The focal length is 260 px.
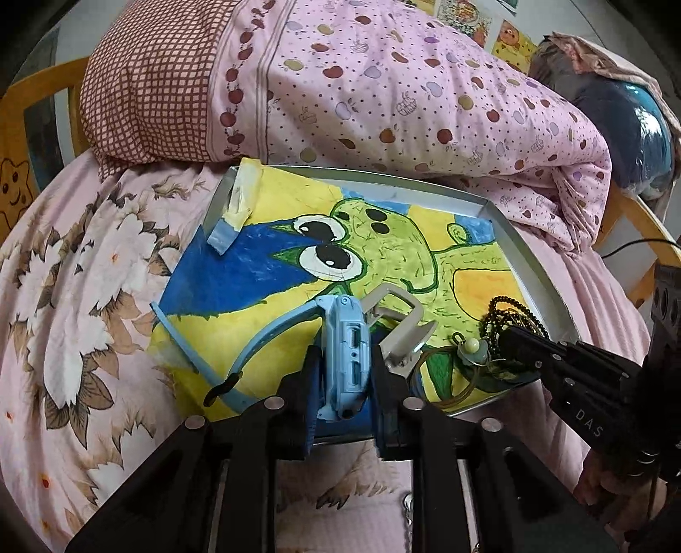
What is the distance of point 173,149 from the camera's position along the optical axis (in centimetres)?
23.0

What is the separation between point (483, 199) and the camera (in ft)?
1.053

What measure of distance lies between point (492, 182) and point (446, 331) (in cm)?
31.7

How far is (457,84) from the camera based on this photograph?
0.681 feet

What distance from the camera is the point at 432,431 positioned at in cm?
6.1

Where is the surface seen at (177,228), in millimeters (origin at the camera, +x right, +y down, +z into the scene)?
(-156, -55, 209)

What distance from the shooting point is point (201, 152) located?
0.243 meters

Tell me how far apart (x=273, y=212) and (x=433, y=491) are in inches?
9.76

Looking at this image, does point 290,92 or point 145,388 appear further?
point 290,92

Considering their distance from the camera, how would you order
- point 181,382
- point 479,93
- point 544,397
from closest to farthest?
point 181,382 → point 544,397 → point 479,93

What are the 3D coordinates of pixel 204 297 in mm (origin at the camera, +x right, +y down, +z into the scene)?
(-87, 7, 151)

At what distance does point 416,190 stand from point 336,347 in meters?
0.263

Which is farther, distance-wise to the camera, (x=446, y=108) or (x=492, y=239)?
(x=492, y=239)

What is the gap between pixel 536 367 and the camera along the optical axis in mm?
126

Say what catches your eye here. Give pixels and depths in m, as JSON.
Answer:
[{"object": "light blue watch", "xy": [345, 353], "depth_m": 0.098}]

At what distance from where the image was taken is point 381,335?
0.600 ft

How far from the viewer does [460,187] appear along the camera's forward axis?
0.363m

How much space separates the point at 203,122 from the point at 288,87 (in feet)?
0.325
